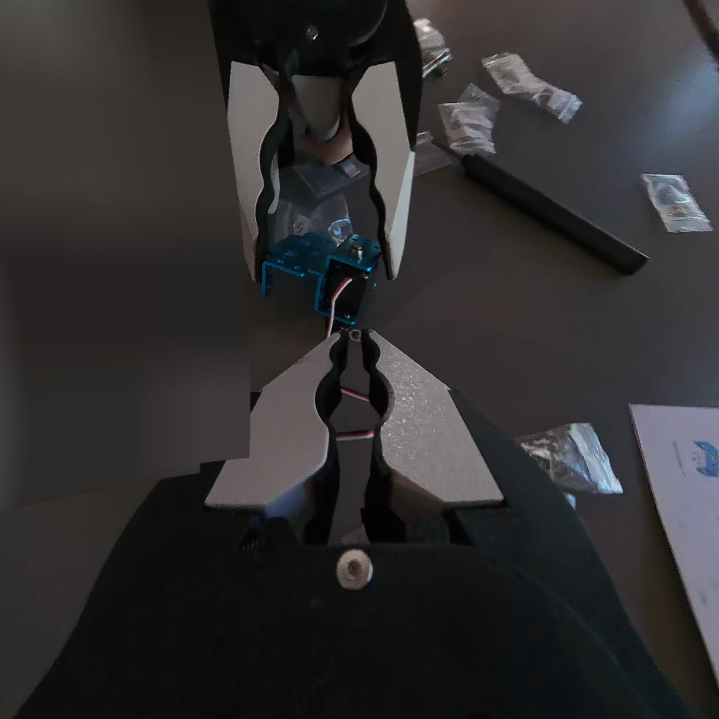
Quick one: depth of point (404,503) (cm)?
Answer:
About 7.0 centimetres
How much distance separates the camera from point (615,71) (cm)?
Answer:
About 31.6 centimetres
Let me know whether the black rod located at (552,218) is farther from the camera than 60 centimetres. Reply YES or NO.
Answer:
NO
